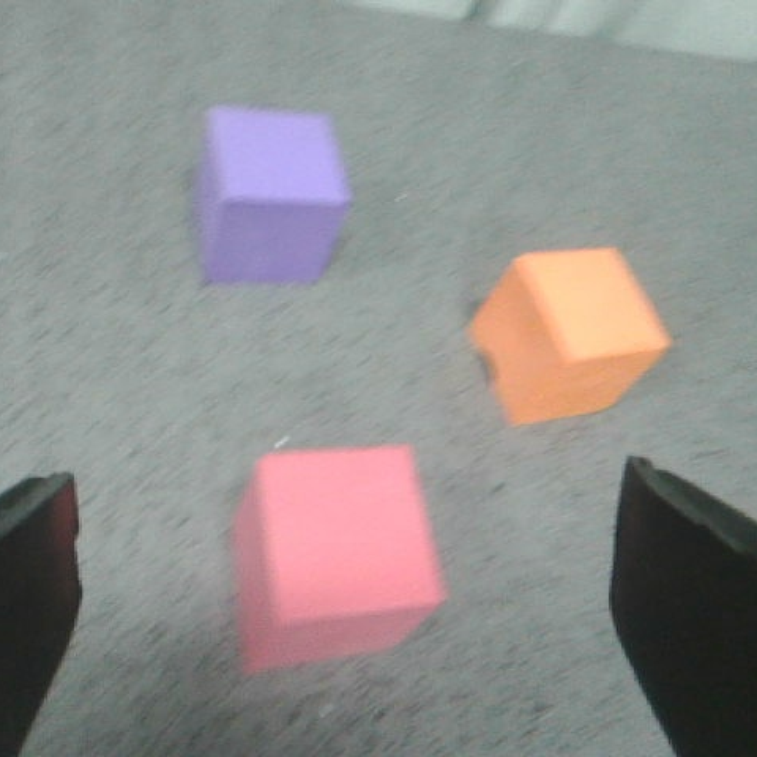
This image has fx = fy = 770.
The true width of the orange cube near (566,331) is 83 mm.
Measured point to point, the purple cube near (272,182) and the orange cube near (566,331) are 153 mm apart.
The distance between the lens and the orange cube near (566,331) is 358 mm.
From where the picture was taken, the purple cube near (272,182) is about 361 mm away.
